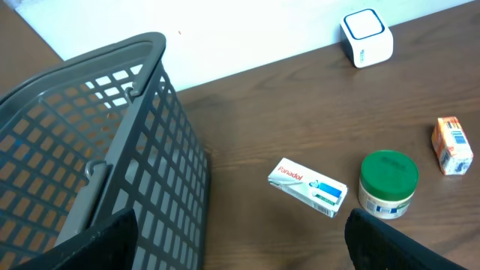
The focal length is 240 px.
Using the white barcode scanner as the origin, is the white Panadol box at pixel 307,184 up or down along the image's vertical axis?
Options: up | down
down
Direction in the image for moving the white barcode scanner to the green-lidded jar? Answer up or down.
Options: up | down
down
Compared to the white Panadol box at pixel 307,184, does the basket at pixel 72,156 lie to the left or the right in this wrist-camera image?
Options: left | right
left
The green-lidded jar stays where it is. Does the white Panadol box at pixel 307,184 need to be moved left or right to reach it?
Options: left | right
right
